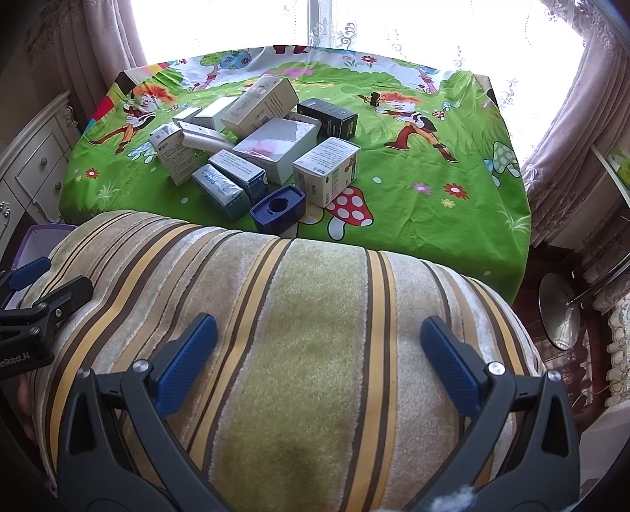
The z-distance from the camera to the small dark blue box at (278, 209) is 21.7 centimetres.
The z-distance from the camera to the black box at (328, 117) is 29.3 centimetres.
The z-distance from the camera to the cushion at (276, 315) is 11.2 centimetres.
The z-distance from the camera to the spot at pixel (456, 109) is 37.7 centimetres.
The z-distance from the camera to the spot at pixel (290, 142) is 25.6 centimetres.
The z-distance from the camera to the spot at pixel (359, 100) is 41.6 centimetres.
